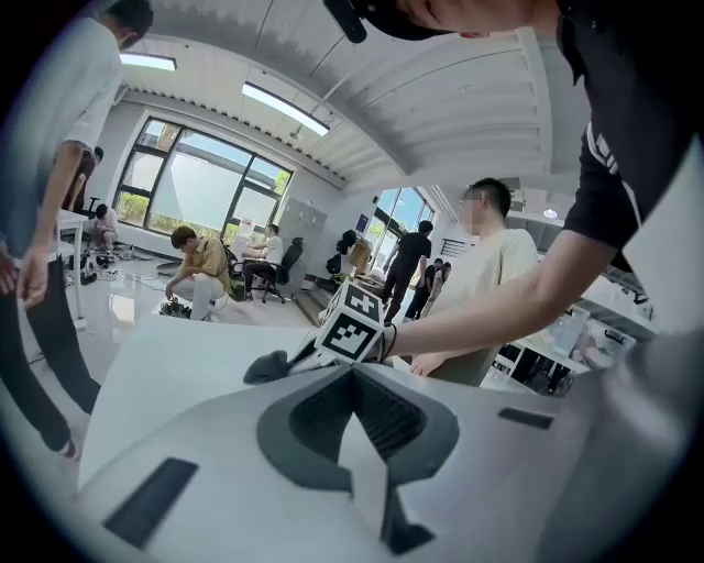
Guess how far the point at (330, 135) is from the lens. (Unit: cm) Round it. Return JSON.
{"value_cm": 220}
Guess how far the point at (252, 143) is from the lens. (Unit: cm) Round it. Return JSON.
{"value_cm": 238}
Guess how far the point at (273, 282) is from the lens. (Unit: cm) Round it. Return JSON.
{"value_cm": 254}
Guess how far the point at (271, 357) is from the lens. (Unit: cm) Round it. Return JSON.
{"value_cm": 26}
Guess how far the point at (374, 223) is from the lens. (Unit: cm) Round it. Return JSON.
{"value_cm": 472}
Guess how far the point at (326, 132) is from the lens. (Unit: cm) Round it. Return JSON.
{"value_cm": 170}
